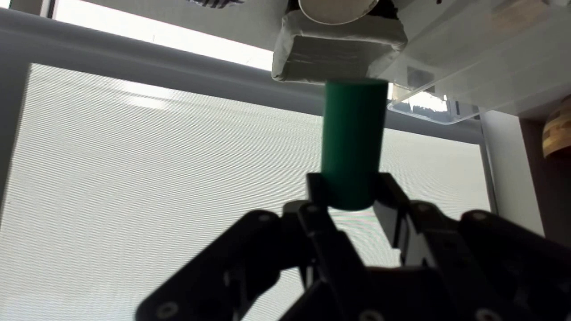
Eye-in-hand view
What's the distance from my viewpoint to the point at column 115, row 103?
0.596m
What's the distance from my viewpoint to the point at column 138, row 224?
0.564m
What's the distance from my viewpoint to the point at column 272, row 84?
0.722m
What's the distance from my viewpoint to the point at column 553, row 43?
0.576m
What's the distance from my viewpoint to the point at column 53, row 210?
0.524m
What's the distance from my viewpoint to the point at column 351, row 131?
0.143m
